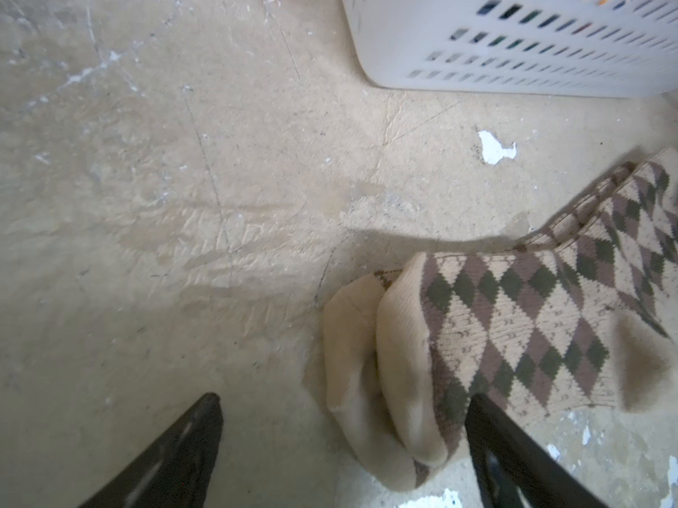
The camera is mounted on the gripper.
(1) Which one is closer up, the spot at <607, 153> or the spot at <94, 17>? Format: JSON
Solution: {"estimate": "spot at <94, 17>"}
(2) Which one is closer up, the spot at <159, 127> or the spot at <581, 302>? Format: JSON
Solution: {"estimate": "spot at <159, 127>"}
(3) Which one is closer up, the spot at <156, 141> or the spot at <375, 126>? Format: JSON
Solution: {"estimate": "spot at <156, 141>"}
